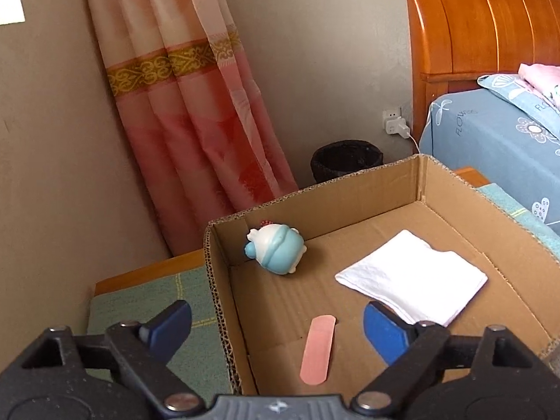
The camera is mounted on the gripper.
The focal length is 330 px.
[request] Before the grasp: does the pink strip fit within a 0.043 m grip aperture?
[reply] Yes.
